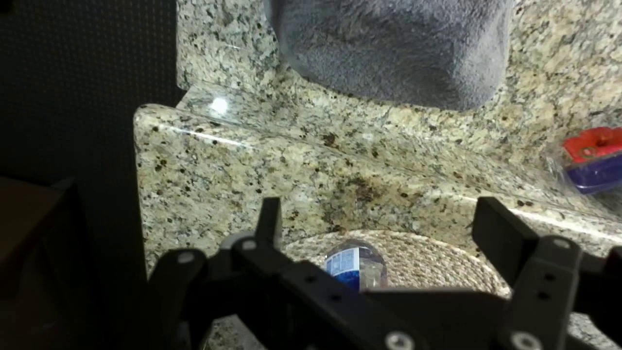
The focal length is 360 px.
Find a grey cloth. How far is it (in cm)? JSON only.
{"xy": [411, 51], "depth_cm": 29.6}
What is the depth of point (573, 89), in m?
0.41
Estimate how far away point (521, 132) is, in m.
0.45
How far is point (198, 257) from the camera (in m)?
0.11
